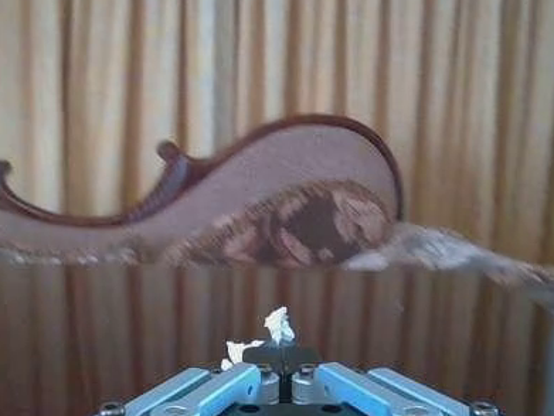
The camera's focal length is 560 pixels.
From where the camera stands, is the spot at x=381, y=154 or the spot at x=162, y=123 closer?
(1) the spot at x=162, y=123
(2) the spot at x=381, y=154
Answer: 2
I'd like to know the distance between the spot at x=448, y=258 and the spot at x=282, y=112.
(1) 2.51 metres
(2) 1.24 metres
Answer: 2
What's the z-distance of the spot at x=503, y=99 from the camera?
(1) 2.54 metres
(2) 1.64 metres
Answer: 1
